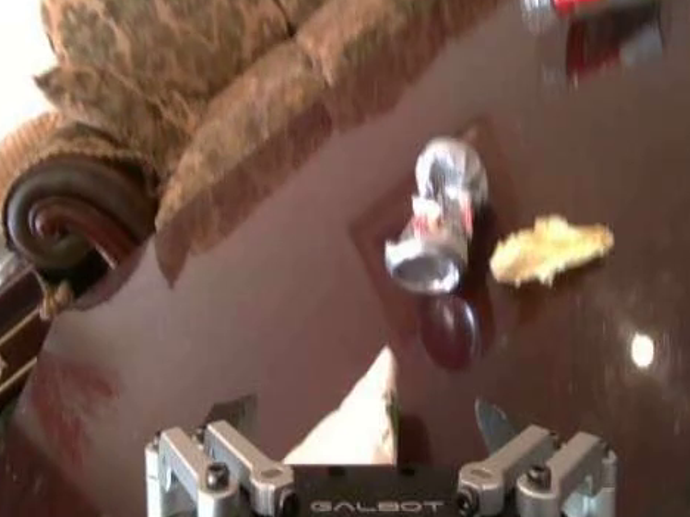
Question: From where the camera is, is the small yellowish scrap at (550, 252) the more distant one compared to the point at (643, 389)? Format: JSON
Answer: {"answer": true}

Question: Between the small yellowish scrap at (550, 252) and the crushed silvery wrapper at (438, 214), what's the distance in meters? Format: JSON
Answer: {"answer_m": 0.077}

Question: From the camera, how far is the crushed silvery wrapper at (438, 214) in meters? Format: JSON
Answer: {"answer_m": 0.345}

